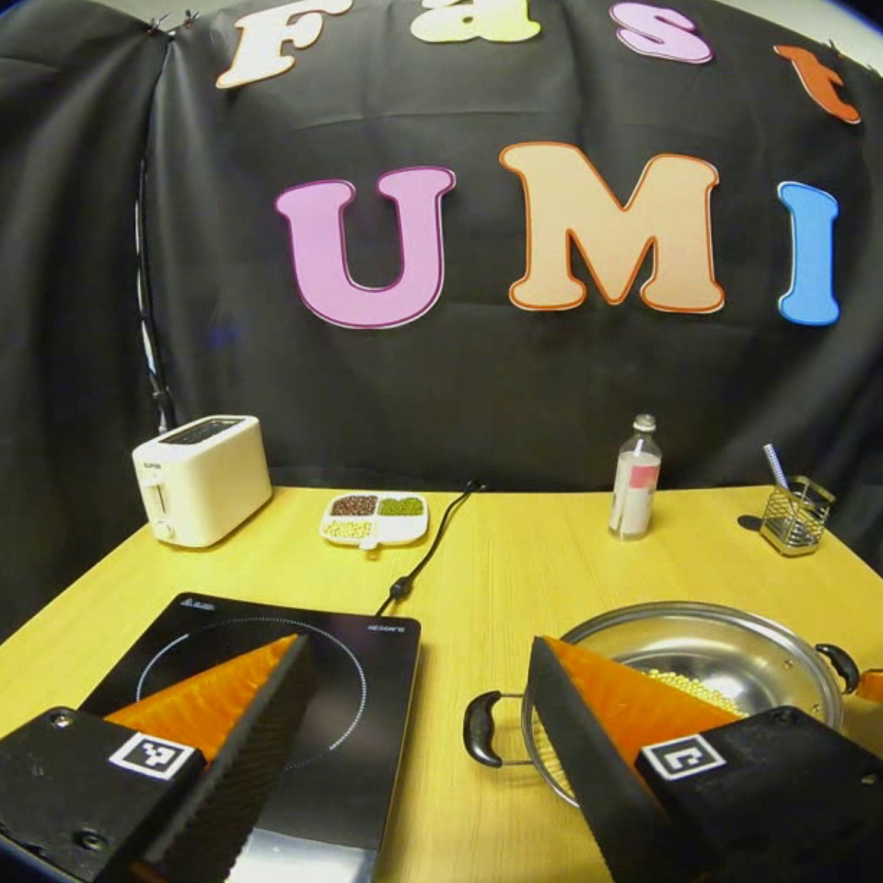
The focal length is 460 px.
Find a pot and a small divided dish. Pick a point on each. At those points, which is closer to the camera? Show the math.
Pot: at (697, 652), depth ≈ 31.7 cm
Small divided dish: at (374, 520), depth ≈ 65.0 cm
Comparison: 31.7 < 65.0
Closer to the camera: pot
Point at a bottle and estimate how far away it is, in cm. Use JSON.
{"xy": [635, 476], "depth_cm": 57.1}
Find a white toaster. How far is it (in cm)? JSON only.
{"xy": [201, 479], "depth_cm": 58.0}
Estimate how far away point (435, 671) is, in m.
0.385
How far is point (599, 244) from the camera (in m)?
0.584
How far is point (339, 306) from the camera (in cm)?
69.8
